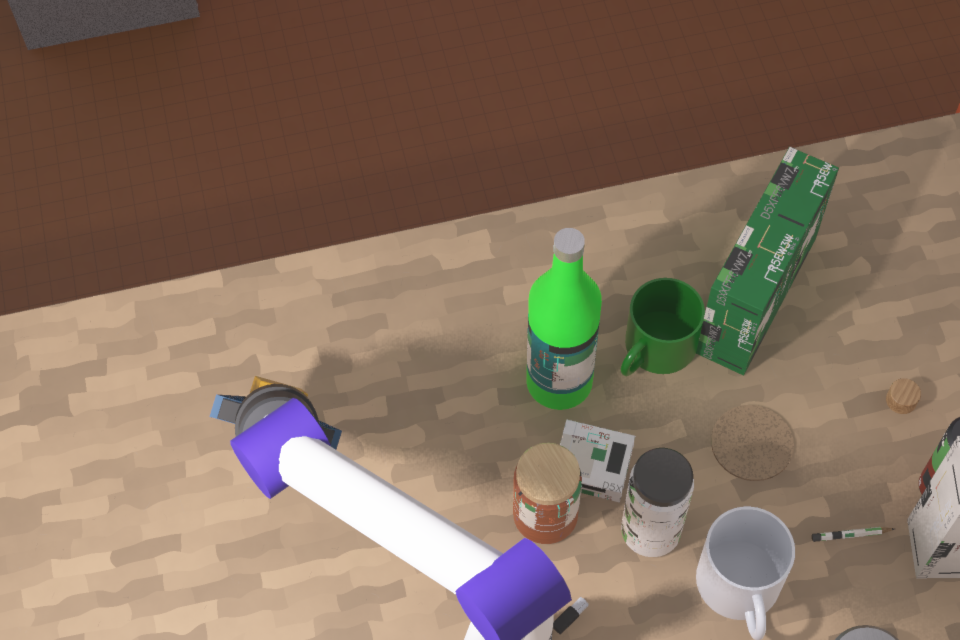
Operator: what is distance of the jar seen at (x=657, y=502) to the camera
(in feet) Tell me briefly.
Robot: The depth of the jar seen at (x=657, y=502) is 5.1 ft.
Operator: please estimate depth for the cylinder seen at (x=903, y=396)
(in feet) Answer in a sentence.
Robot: Along the camera's viewing axis, the cylinder seen at (x=903, y=396) is 5.8 ft out.
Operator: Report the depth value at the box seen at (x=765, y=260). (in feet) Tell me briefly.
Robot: The depth at the box seen at (x=765, y=260) is 5.5 ft.
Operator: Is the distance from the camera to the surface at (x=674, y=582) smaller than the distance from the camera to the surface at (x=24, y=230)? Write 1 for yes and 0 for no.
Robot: 1
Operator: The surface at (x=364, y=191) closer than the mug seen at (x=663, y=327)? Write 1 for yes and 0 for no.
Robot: 0
